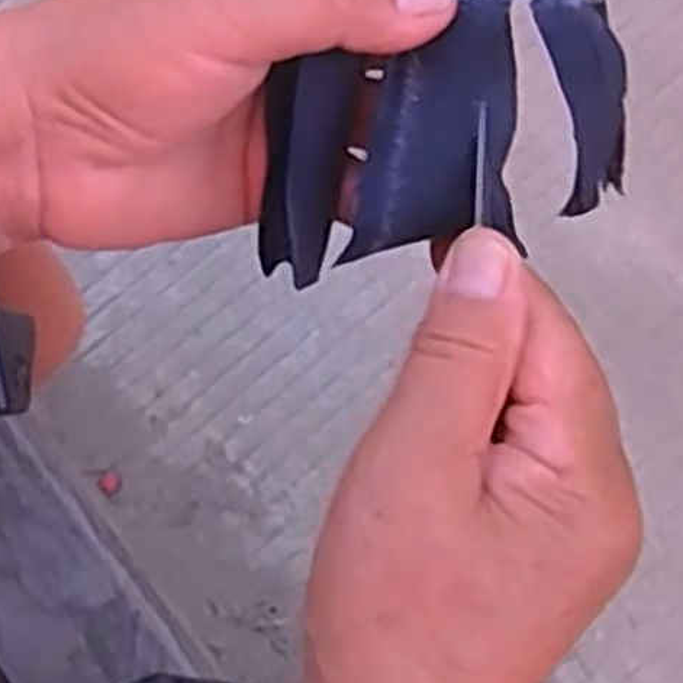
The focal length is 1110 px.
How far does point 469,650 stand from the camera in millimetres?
254

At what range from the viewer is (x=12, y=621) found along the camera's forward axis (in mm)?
773

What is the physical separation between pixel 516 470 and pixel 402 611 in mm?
41

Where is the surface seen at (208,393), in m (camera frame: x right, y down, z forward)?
(-0.110, 0.041, 0.921)

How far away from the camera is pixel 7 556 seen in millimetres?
779

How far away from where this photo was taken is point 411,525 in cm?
25.6

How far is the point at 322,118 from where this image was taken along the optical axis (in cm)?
30.1

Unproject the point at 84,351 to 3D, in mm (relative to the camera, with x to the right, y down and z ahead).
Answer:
(-212, 7, 921)

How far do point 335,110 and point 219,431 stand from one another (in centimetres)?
63.7

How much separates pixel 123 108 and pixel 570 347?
0.416 ft

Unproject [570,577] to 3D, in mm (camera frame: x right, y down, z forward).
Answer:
(51, 51, 259)

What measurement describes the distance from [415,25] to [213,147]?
2.81 inches

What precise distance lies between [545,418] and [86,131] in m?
0.134

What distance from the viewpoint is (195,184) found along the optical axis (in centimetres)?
31.5

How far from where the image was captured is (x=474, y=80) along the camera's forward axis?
0.940ft

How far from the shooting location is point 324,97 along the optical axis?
0.979ft

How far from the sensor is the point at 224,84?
0.899ft

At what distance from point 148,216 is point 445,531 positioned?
12.2cm
